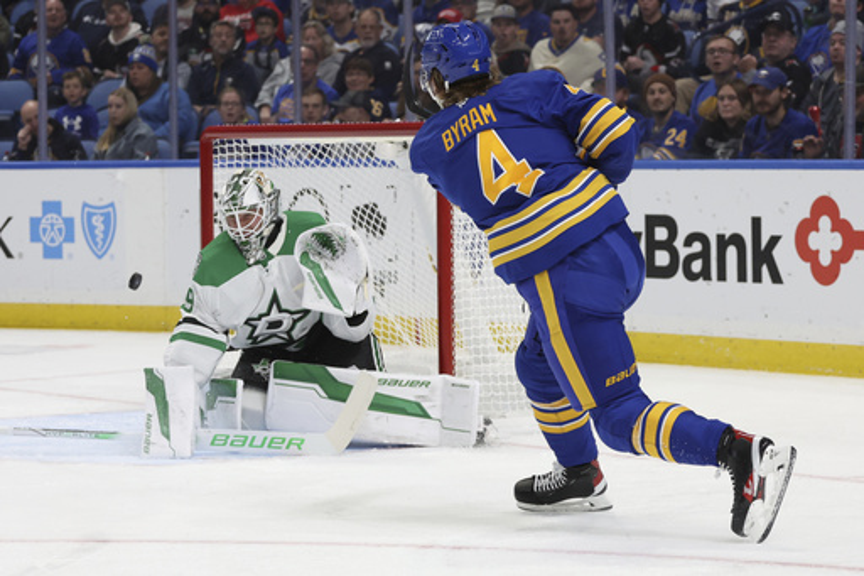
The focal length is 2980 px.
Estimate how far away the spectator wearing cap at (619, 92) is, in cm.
1317.2
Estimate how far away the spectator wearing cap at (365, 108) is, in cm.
1502.3
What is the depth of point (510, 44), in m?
14.320
